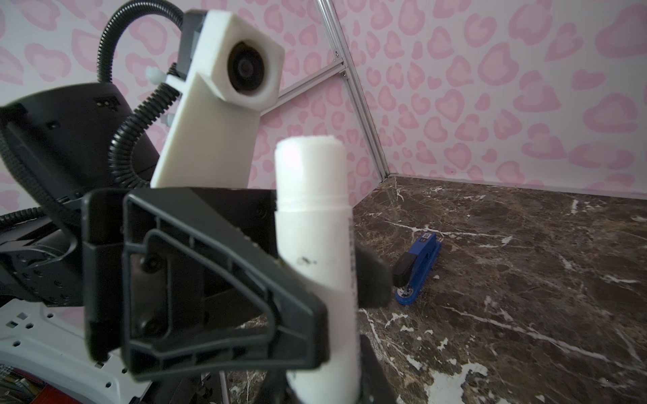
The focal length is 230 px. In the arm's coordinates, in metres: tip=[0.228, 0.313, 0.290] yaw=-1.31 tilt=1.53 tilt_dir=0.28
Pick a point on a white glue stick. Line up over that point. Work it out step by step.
White glue stick: at (315, 246)
Spot straight below the gripper: (319, 332)
Error right in the image: about 0.021 m
Error up in the image: about -0.008 m (measured parallel to the ground, though from here the point appears above the landing spot)
Image right, in the arm's axes = (cos(yaw), sin(yaw)) = (cos(-1.31), sin(-1.31)) = (0.258, -0.966)
Image up, in the arm's axes = (-sin(yaw), cos(yaw)) = (0.966, 0.258)
Move = error right * image right + error up * image up = 0.021 * (0.258, -0.966) + (-0.008) * (0.966, 0.258) = (-0.002, -0.022) m
Goal = tip + move = (0.228, 0.313) + (-0.002, -0.022) = (0.226, 0.291) m
Length of the move = sqrt((-0.002)^2 + (-0.022)^2) = 0.022 m
Lined up already (within 0.02 m)? 0.022 >= 0.02, so no
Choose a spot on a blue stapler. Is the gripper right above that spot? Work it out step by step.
Blue stapler: at (414, 264)
Spot straight below the gripper: (319, 332)
Error right in the image: about 0.064 m
Error up in the image: about 0.249 m
Image right, in the arm's axes = (cos(yaw), sin(yaw)) = (cos(-1.31), sin(-1.31)) = (0.258, -0.966)
Image up, in the arm's axes = (-sin(yaw), cos(yaw)) = (0.966, 0.258)
Move = error right * image right + error up * image up = 0.064 * (0.258, -0.966) + 0.249 * (0.966, 0.258) = (0.257, 0.002) m
Goal = tip + move = (0.228, 0.313) + (0.257, 0.002) = (0.485, 0.315) m
Length of the move = sqrt(0.257^2 + 0.002^2) = 0.257 m
Lined up (within 0.02 m)? 0.257 >= 0.02, so no
